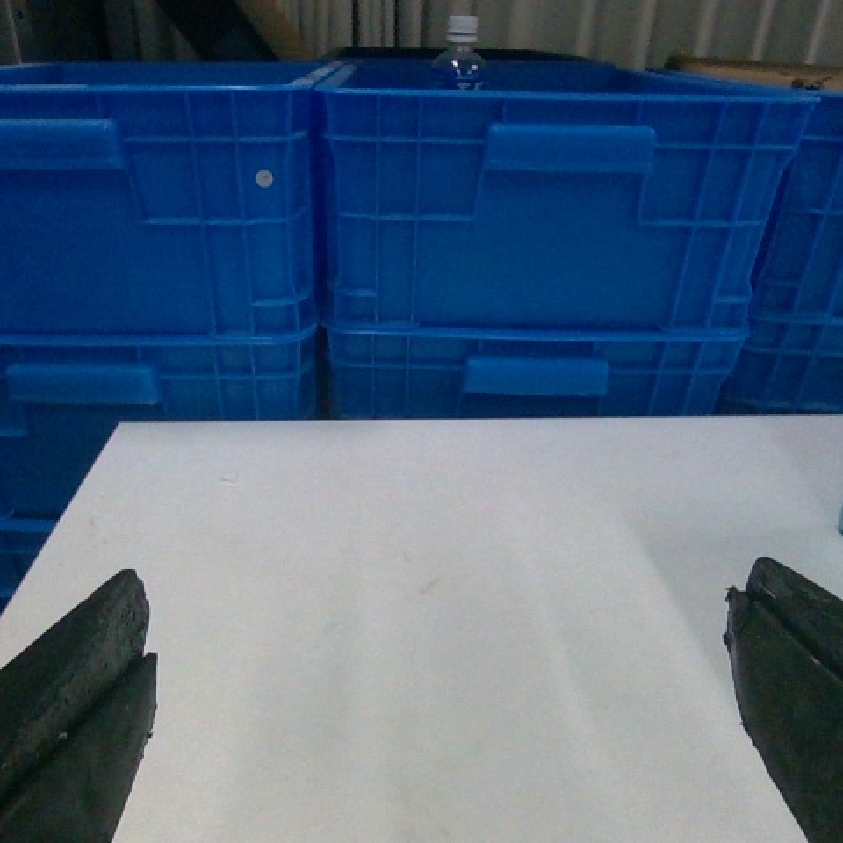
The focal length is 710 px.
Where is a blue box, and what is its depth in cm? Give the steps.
Location: (576, 194)
Edge pixels: (329, 195), (773, 195)
Size in the image = 773 − 329 = 444 px
Real size ≈ 29.9 cm
Distance = focal length × real size / size in the image = 710 × 29.9 / 444 = 47.8 cm
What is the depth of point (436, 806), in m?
0.259
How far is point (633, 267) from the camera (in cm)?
49.4
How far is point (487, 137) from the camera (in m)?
0.437
